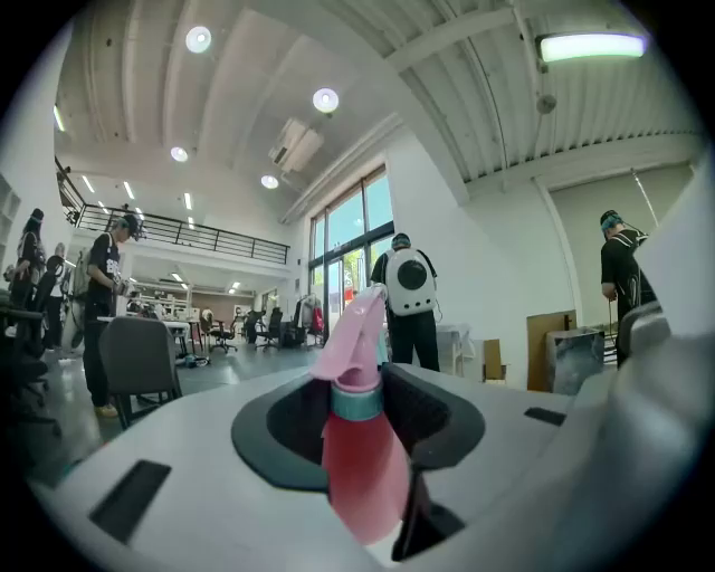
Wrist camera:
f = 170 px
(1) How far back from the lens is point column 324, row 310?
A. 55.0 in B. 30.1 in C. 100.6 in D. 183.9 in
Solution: D
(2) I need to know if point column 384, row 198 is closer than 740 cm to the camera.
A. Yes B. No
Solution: A
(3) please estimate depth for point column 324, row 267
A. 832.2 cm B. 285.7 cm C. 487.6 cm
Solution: C
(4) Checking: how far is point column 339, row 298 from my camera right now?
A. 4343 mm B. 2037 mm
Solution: A
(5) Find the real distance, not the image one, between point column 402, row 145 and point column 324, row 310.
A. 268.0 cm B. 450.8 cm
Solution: B
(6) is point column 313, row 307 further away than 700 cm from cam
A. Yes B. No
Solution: B
